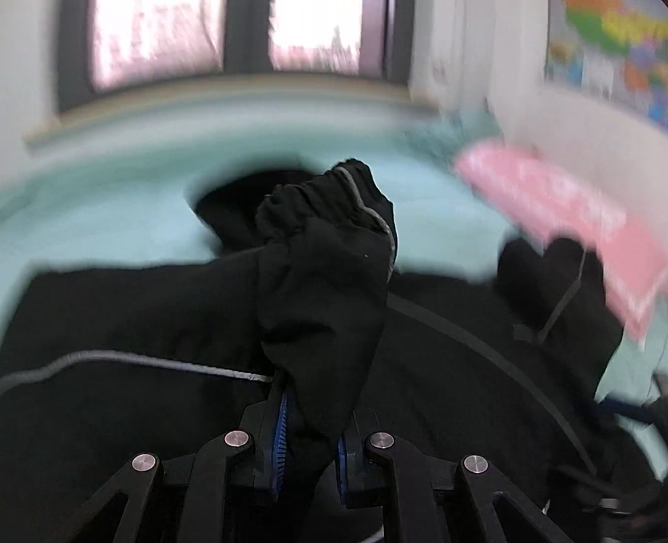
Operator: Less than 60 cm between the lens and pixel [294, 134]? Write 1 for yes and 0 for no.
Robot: 0
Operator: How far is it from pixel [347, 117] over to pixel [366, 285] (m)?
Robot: Approx. 0.931 m
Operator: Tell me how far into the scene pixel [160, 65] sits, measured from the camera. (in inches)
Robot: Approx. 26.4 in
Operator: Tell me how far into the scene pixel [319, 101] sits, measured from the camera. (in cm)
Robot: Approx. 83.2 cm
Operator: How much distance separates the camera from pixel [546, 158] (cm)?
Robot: Approx. 75.4 cm
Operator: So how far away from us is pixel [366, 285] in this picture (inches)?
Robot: Approx. 4.2 in
